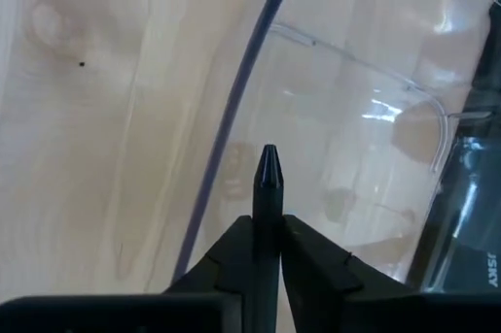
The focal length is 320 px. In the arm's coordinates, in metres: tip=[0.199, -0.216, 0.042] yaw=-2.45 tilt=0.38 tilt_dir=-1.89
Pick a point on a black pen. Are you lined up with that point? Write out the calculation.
Black pen: pixel (268, 180)
Where the gripper would land: (223, 201)
Offset right in the image ≈ -0.002 m
Offset up in the image ≈ 0.020 m
Image right, in the arm's axes = (cos(yaw), sin(yaw)) = (cos(-2.45), sin(-2.45)) = (-0.770, -0.638)
Image up, in the arm's axes = (-sin(yaw), cos(yaw)) = (0.638, -0.770)
Move = offset right × image right + offset up × image up = -0.002 × (-0.770, -0.638) + 0.020 × (0.638, -0.770) = (0.014, -0.014) m
New position = tip + move = (0.199, -0.216) + (0.014, -0.014) = (0.213, -0.230) m
Distance to move = √(0.014² + (-0.014)²) = 0.01980 m
Lined up (within 0.02 m)? 0.01980 < 0.02, so yes
